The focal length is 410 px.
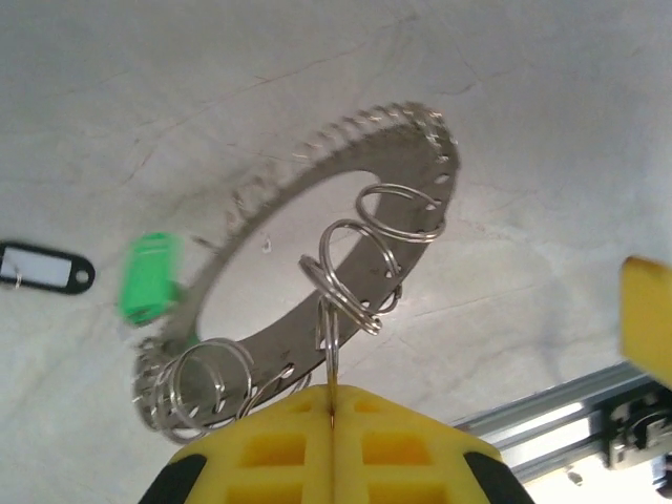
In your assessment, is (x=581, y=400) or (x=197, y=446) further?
(x=581, y=400)

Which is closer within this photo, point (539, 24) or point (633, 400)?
point (539, 24)

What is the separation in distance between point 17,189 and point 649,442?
0.508 meters

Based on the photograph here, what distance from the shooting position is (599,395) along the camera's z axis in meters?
0.347

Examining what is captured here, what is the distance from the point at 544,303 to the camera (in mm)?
310

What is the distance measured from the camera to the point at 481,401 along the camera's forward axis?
0.312 metres

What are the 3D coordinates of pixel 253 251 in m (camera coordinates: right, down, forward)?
(-0.045, -0.001, 0.242)

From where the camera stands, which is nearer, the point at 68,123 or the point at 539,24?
the point at 68,123

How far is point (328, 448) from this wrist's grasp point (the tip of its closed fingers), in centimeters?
2.8

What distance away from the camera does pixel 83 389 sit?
23.1cm

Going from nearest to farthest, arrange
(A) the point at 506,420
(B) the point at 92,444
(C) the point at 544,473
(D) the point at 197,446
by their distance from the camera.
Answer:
(D) the point at 197,446, (B) the point at 92,444, (A) the point at 506,420, (C) the point at 544,473

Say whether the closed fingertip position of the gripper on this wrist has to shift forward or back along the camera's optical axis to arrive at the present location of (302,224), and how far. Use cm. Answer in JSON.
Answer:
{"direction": "forward", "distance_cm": 15.4}

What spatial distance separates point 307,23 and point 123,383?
229 mm

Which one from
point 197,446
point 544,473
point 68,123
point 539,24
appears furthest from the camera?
point 544,473

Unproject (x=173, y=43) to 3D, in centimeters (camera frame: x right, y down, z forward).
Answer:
(-8.0, -10.8, 21.0)

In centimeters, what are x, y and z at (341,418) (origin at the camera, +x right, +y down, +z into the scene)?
(0.2, 3.0, 7.4)

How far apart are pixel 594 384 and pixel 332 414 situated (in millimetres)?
356

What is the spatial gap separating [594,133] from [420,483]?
316 mm

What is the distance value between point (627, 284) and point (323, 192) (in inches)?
6.51

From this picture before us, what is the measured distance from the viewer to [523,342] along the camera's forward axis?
31.2cm

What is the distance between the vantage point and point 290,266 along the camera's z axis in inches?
9.84

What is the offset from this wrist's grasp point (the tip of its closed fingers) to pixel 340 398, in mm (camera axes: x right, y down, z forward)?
(1, -6, -10)

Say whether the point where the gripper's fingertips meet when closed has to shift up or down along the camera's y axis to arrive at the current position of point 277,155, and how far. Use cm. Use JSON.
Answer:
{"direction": "up", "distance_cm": 9.1}

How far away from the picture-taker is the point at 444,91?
0.838ft

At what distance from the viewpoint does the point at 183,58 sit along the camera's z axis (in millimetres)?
212

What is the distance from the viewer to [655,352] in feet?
0.362

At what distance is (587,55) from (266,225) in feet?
0.810
